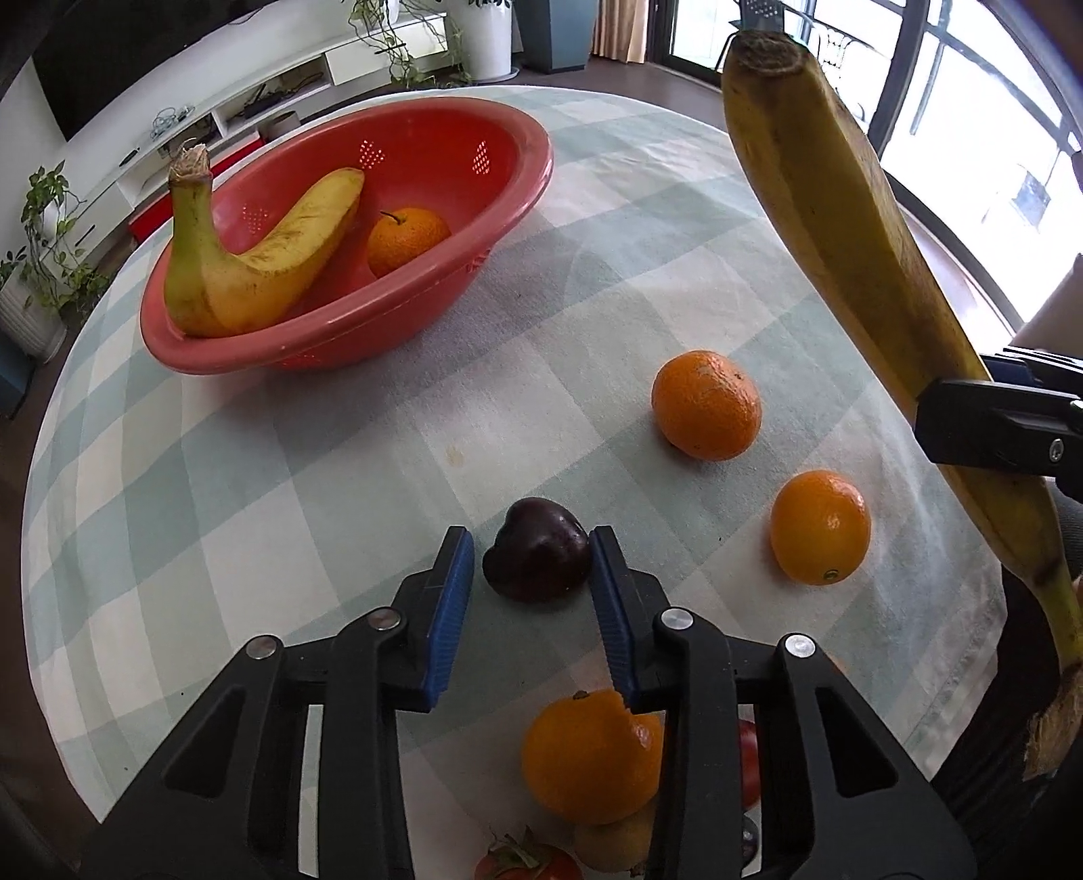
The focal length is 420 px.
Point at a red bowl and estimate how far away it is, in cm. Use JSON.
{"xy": [472, 160], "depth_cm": 17.3}
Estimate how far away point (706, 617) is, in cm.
11.0
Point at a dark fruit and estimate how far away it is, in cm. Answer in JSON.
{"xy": [539, 554], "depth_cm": 10.5}
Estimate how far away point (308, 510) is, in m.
0.130
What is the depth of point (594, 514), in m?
0.126
